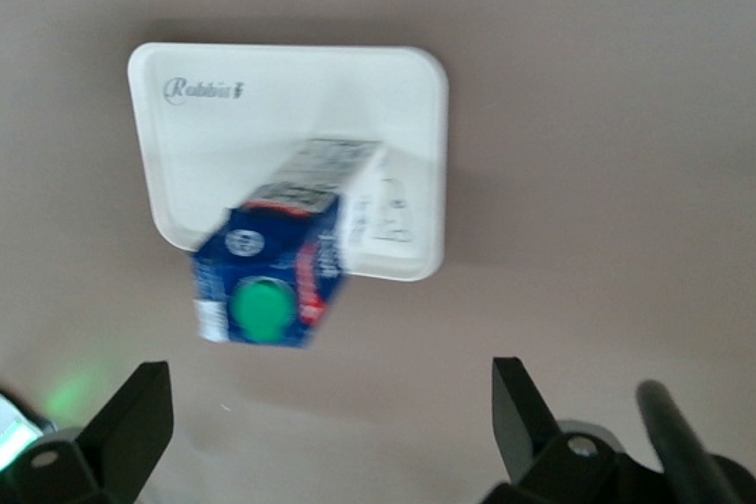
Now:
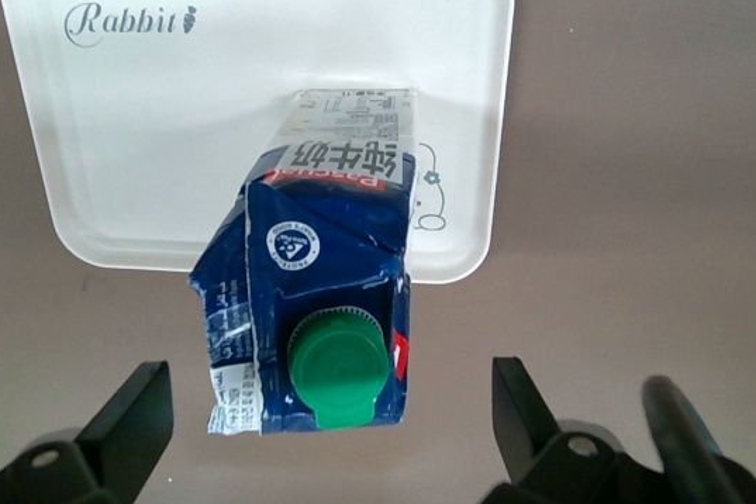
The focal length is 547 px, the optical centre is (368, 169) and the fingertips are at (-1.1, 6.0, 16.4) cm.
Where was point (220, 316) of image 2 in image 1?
[205, 275]
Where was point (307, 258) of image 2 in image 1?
[254, 250]
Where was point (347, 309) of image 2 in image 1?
[268, 279]
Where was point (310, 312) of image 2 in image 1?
[250, 279]
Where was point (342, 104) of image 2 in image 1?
[327, 153]
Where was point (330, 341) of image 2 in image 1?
[255, 294]
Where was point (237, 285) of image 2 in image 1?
[213, 261]
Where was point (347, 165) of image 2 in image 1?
[294, 199]
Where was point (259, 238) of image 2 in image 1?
[229, 238]
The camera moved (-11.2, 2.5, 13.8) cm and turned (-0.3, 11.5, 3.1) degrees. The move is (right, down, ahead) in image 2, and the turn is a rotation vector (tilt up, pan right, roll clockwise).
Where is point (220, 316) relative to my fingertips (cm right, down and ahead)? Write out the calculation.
In image 1: (205, 275)
Lens distortion: small
Corrected for the turn = (205, 275) rotated by (0.3, -11.5, -3.1) degrees = (83, 293)
Shift in x = 83 - 220 = -137 px
Pixels from centre = 83 - 368 = -285 px
Depth = (focal length · move right - pixels from centre · move ahead) / shift = (547 · (-11.2) - (-285) · 13.8) / (-137) = (-6126.4 - (-3933)) / (-137) = -2193.4 / (-137) = 16.0 cm
Right of the camera = (x - centre x) · depth / focal length = (220 - 368) · 16.0 / 547 = -4.3 cm
Down from the camera = (y - centre y) · depth / focal length = (316 - 169) · 16.0 / 547 = 4.3 cm
Offset = (right, down, depth) - fingertips = (-4.3, 4.3, 16.0) - (-1.1, 6.0, 16.4) = (-3.2, -1.7, -0.4) cm
If I closed now, would that point be between the fingertips? maybe
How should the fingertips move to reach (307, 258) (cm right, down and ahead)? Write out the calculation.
In image 1: (254, 250)
Lens distortion: small
Corrected for the turn = (254, 250) rotated by (0.3, -11.5, -3.1) degrees = (138, 262)
Shift in x = 138 - 307 = -169 px
Pixels from centre = 138 - 368 = -230 px
Depth = (focal length · move right - pixels from centre · move ahead) / shift = (547 · (-11.2) - (-230) · 13.8) / (-169) = (-6126.4 - (-3174)) / (-169) = -2952.4 / (-169) = 17.5 cm
Right of the camera = (x - centre x) · depth / focal length = (307 - 368) · 17.5 / 547 = -2.0 cm
Down from the camera = (y - centre y) · depth / focal length = (258 - 169) · 17.5 / 547 = 2.8 cm
Offset = (right, down, depth) - fingertips = (-2.0, 2.8, 17.5) - (-1.1, 6.0, 16.4) = (-0.9, -3.2, 1.1) cm
If I closed now, would that point be between the fingertips? no
